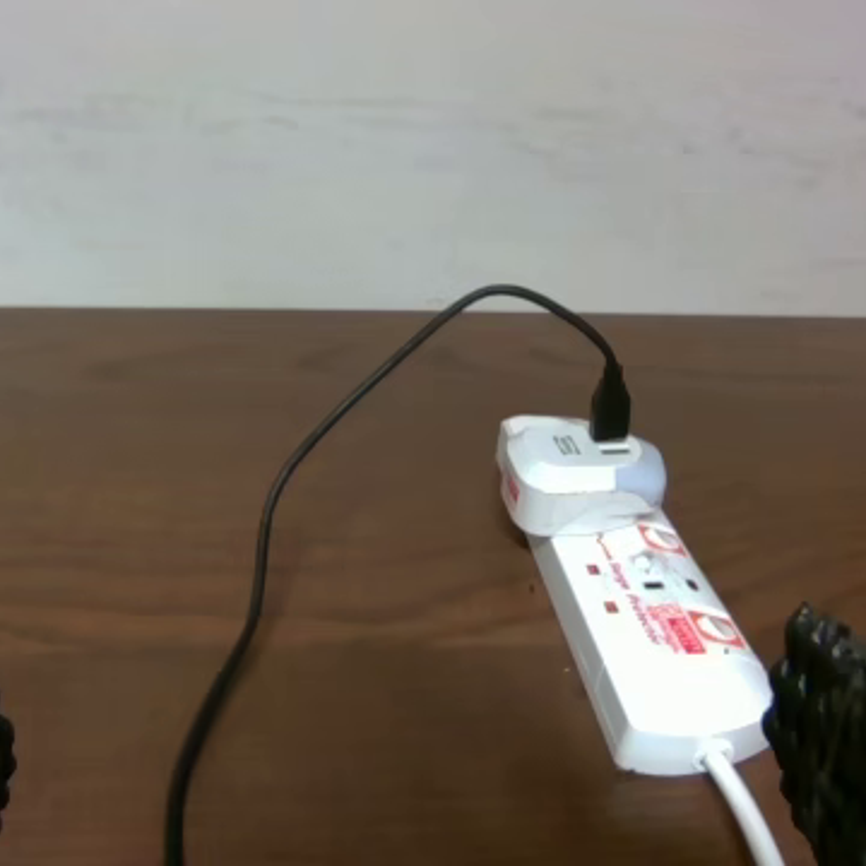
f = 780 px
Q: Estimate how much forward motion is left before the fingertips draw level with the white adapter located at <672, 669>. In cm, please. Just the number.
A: 14.8
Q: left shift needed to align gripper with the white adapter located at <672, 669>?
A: no
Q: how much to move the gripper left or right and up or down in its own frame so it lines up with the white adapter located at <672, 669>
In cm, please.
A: right 10.9 / down 12.4
